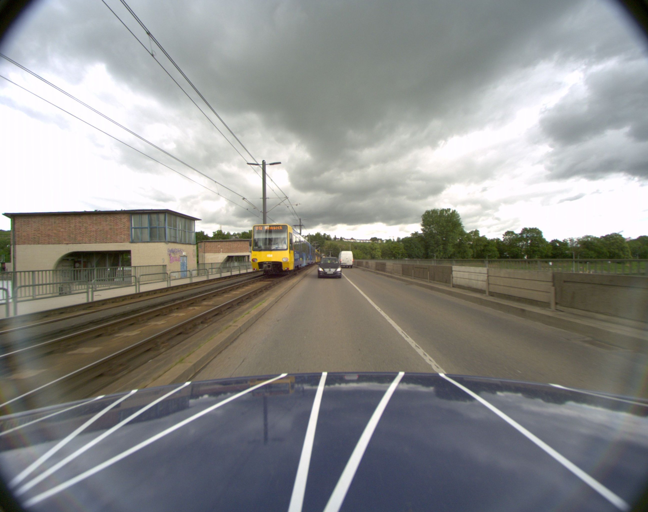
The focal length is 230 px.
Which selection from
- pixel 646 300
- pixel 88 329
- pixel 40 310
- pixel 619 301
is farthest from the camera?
pixel 40 310

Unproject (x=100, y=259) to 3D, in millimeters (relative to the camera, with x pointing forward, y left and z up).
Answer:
(19982, 19736, -107)

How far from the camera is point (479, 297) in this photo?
305 inches

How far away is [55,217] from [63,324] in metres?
19.8

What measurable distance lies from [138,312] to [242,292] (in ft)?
14.9

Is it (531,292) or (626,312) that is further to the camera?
(531,292)

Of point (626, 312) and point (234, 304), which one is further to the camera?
point (234, 304)

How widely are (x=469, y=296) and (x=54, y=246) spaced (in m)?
27.8

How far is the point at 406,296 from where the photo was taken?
945cm

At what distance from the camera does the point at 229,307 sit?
6.57m

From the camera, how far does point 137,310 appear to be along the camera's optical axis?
20.4ft

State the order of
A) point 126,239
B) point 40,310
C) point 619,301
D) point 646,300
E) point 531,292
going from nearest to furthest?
point 646,300, point 619,301, point 531,292, point 40,310, point 126,239

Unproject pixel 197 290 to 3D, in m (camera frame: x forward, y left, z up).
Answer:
(10.66, 6.00, -1.48)

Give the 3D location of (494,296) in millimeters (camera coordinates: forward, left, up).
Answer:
(7008, -5208, -1166)

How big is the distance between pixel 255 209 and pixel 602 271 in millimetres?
19257

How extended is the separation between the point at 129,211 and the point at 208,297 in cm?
1458

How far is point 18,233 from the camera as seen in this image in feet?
57.6

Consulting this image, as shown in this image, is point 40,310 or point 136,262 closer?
point 40,310

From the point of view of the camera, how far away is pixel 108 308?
25.2 ft

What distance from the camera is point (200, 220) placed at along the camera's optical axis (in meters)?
21.4

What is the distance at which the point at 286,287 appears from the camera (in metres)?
11.4

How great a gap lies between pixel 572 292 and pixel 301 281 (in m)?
12.7

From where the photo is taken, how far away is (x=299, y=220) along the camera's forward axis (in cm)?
4706
